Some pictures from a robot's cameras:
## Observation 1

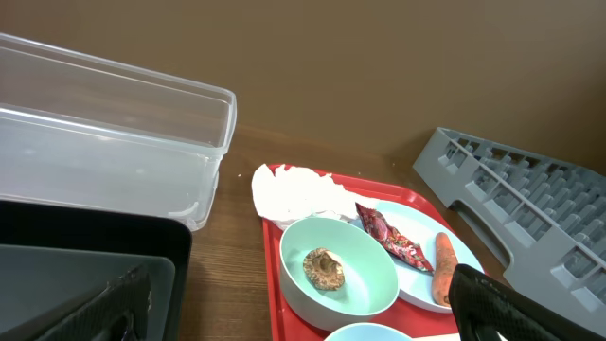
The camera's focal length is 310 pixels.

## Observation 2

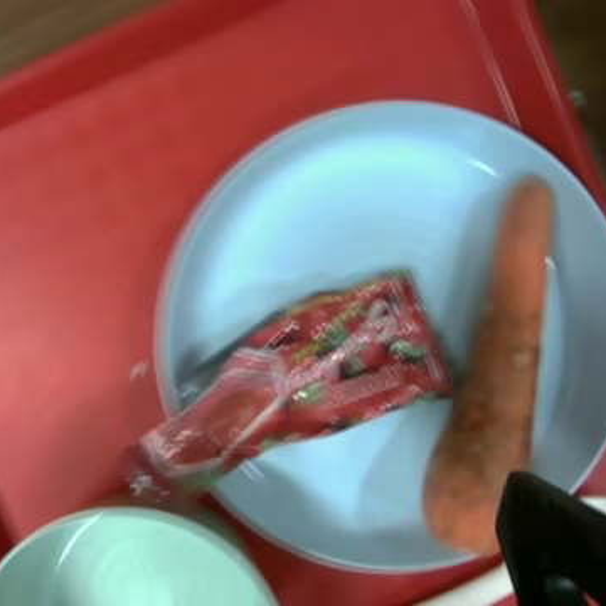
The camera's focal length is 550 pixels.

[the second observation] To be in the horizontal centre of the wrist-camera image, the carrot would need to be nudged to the left.
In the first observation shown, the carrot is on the right.
